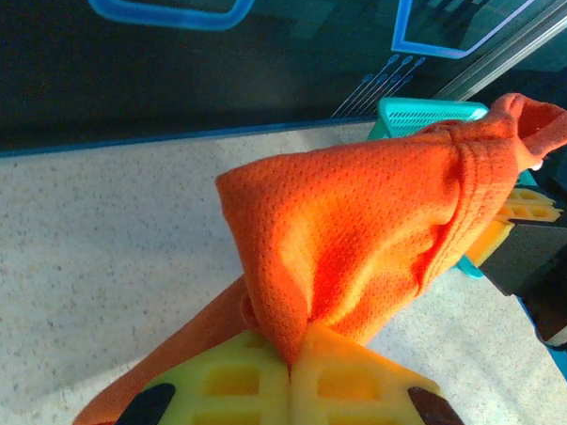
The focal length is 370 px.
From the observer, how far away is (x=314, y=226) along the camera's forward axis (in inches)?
3.00

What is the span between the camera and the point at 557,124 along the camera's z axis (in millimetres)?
186

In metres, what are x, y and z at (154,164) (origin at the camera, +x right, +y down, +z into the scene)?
(-0.139, -0.052, 0.396)

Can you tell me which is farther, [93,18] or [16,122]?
[16,122]

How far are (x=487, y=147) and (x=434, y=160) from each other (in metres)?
0.017

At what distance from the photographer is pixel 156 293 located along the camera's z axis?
0.340 m

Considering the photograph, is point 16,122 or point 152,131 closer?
point 16,122

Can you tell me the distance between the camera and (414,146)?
8.5 cm

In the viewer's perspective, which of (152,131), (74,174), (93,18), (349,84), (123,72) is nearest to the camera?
(93,18)

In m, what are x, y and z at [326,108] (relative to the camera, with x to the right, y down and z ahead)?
(0.067, -0.162, 0.570)

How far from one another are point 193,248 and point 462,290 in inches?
17.42

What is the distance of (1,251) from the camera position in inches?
11.49

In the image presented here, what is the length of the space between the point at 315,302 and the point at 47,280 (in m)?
0.298

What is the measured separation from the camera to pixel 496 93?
0.691m

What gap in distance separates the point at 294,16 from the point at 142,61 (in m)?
0.151

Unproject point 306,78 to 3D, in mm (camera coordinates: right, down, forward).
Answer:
(29, -170, 465)

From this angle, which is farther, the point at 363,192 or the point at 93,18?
the point at 93,18

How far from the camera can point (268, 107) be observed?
48.8 centimetres

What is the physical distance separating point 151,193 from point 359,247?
0.338 m

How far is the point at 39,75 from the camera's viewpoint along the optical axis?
28.1 centimetres

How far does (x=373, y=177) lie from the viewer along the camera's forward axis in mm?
79

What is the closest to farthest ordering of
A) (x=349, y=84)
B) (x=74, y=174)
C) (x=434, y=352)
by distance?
(x=74, y=174)
(x=434, y=352)
(x=349, y=84)

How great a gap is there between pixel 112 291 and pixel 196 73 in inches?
8.72
